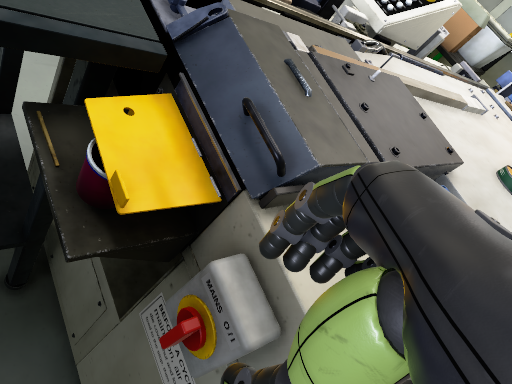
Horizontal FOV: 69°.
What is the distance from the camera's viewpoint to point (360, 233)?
4.65 inches

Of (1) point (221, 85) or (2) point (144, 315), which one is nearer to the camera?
(1) point (221, 85)

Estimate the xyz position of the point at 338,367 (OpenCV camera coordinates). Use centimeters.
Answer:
(2.1, 4.5, 9.6)

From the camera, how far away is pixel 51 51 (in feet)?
1.29

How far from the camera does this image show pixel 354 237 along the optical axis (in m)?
0.12

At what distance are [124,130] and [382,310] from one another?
0.38 metres

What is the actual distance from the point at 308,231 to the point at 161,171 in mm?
253

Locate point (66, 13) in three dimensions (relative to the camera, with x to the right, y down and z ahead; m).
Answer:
(-0.205, -0.193, 0.401)

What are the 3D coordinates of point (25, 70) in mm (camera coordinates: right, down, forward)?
(-888, -468, 1429)

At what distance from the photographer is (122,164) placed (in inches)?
15.31

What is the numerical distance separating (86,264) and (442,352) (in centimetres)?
84.1

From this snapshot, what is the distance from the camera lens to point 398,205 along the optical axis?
10.6 centimetres

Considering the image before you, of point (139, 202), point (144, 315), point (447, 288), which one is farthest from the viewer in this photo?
point (144, 315)

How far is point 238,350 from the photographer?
1.214 feet

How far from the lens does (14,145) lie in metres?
0.93

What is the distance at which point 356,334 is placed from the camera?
92mm

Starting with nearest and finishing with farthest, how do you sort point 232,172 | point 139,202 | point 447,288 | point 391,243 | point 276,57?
point 447,288
point 391,243
point 139,202
point 232,172
point 276,57

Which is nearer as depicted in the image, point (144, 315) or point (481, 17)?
point (144, 315)

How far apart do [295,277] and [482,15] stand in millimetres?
2644

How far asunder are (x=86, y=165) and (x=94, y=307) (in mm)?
509

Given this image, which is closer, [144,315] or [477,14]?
[144,315]

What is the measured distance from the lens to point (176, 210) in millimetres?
492

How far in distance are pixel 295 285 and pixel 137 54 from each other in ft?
1.06
